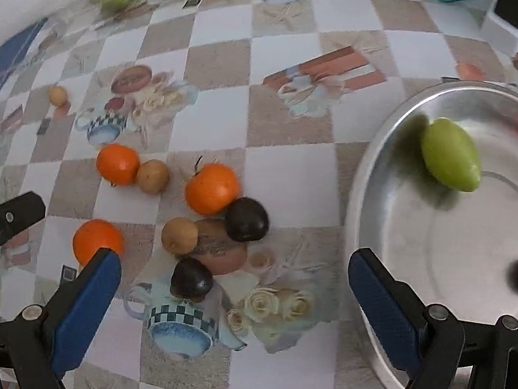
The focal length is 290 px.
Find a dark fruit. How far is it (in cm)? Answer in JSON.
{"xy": [192, 277], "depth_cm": 17.2}
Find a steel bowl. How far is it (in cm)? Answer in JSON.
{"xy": [378, 157], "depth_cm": 15.8}
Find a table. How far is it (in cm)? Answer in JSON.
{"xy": [282, 70], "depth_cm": 24.1}
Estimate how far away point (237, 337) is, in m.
0.164
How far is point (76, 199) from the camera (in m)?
0.244
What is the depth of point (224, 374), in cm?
15.4
